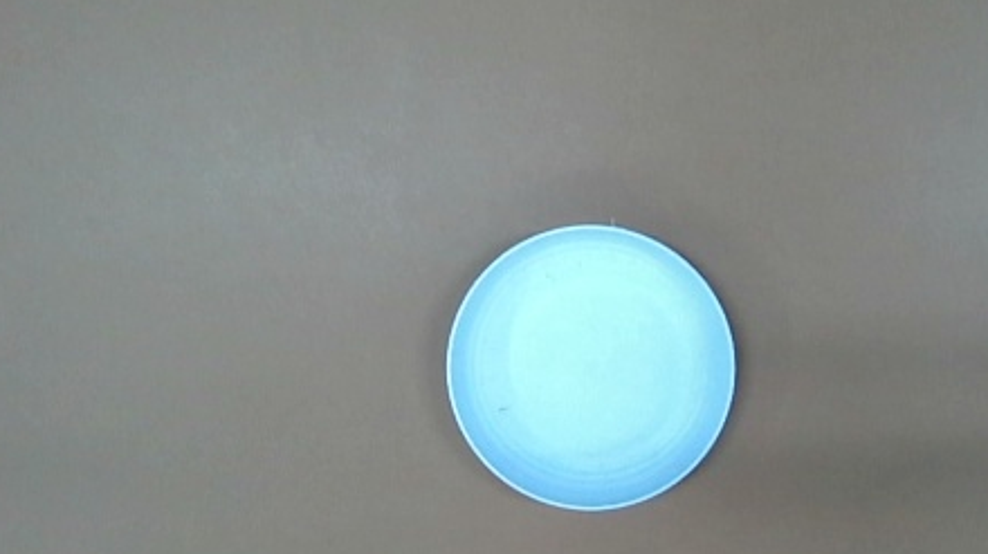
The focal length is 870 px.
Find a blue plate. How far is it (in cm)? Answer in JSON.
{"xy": [589, 348], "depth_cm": 61.5}
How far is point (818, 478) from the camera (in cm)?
63.5
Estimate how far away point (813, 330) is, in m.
0.621
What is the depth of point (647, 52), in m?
0.597
